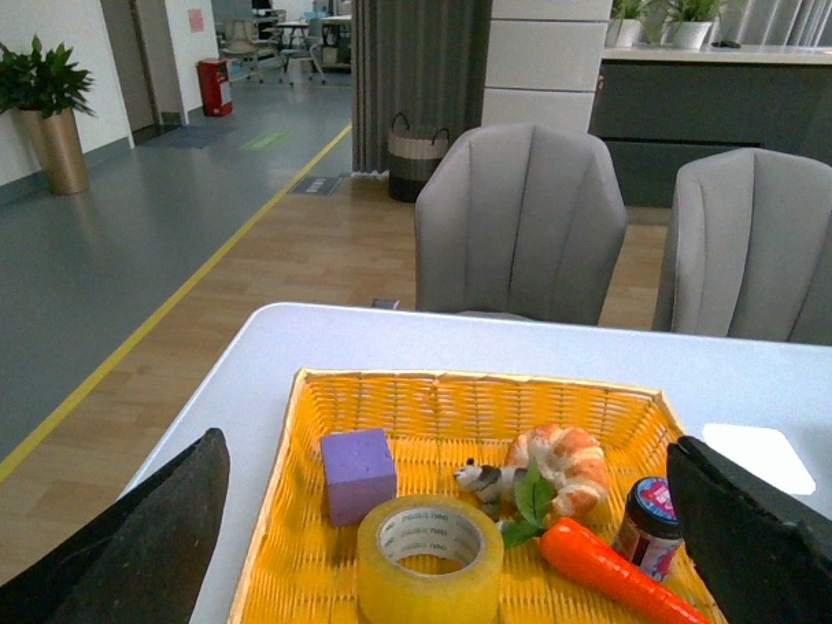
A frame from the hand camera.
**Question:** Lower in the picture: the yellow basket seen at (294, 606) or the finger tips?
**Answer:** In the picture, the yellow basket seen at (294, 606) appears lower than the finger tips.

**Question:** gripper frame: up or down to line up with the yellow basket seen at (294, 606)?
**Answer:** It's down.

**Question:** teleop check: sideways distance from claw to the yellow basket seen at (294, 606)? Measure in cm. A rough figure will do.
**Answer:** Roughly 8 centimeters to the left.

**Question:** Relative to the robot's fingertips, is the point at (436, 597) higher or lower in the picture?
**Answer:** In the picture, the point at (436, 597) appears lower than the robot's fingertips.

